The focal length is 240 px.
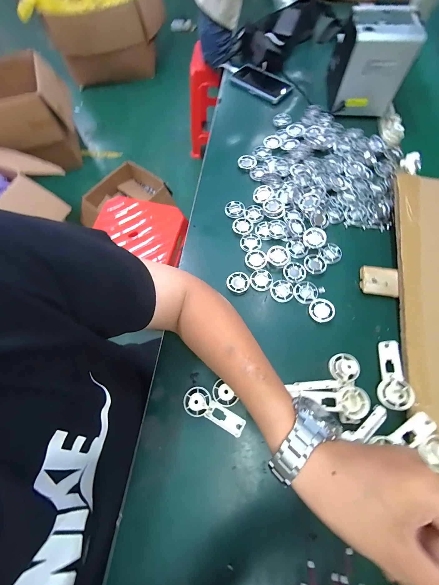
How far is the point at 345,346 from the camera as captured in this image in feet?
1.238

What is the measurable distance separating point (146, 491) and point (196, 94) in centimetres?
161.4

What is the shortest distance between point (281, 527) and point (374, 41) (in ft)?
2.769

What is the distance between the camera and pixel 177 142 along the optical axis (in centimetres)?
158.6

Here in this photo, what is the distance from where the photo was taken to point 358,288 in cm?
41.6

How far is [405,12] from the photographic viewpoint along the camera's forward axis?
485 millimetres

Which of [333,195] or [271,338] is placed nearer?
[271,338]

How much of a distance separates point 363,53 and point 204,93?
101.6 cm

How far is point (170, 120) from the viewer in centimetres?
159.9

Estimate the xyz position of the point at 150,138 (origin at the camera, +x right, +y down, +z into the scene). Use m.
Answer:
(-0.466, -1.038, 1.603)

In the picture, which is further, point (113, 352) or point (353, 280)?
point (353, 280)

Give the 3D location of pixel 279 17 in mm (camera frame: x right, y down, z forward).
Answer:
(173, -788, 683)

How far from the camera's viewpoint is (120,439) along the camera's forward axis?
33.5 cm

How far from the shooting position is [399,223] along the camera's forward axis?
426mm

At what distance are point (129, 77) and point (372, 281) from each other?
247.0cm

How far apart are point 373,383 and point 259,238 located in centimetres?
30.1

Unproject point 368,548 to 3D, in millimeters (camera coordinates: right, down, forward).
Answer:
(106, 182, 169)

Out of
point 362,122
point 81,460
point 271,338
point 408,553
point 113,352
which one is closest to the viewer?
point 408,553

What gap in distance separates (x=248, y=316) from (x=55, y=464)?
0.308 metres

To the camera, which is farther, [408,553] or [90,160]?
[90,160]

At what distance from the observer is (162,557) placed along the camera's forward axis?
30.1cm

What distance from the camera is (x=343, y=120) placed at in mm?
584

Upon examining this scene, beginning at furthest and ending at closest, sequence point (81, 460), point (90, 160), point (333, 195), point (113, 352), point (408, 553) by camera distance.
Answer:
point (90, 160), point (333, 195), point (113, 352), point (81, 460), point (408, 553)
